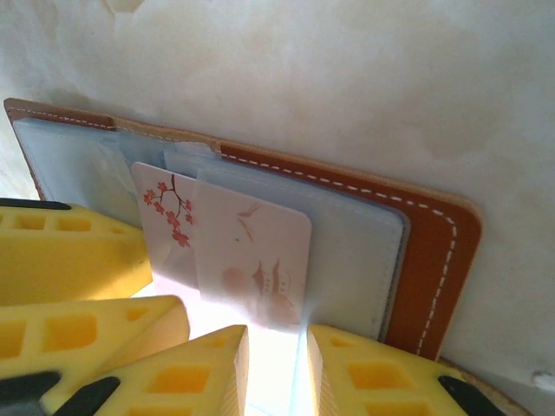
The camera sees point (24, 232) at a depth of 99 millimetres.
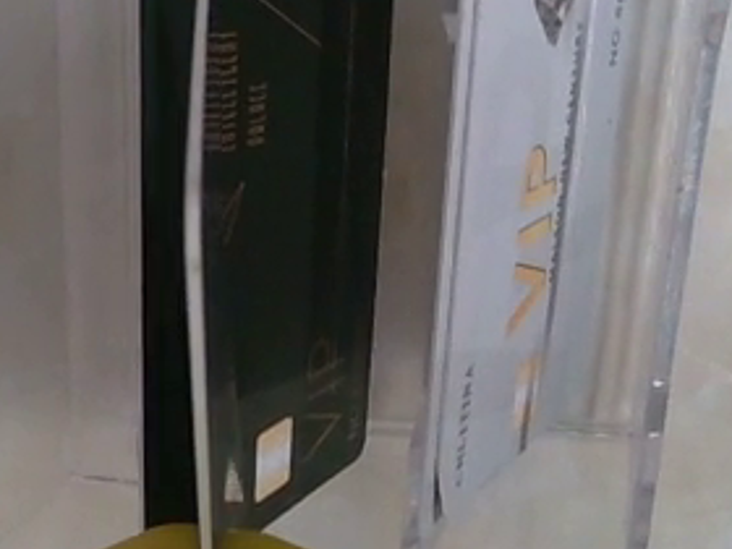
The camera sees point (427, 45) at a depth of 170 millimetres.
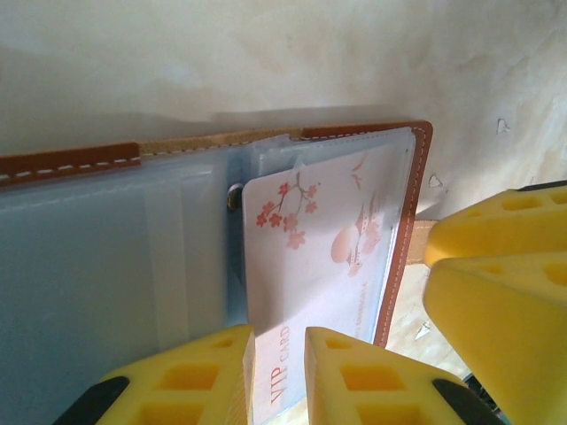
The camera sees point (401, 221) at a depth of 128 millimetres.
